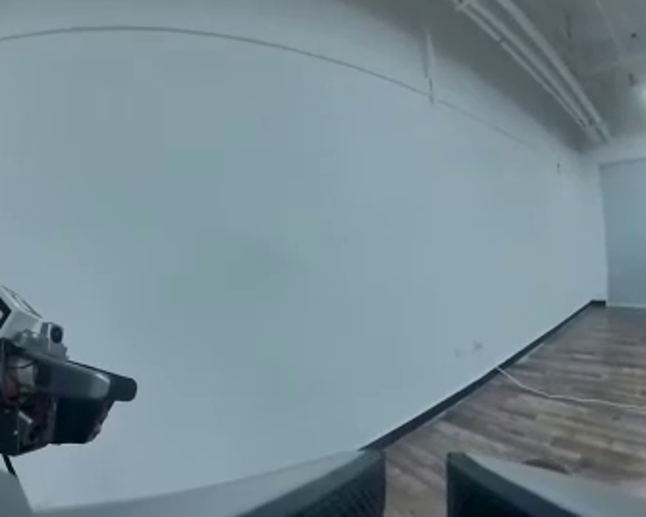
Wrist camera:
For this image, determine the depth of point (467,359). Report lengths in meters. 1.64m
Please report the distance between the lens and point (413,423). Report lengths in meters. 1.39m
Estimate depth: point (471,168). Report lengths in meters. 1.82m
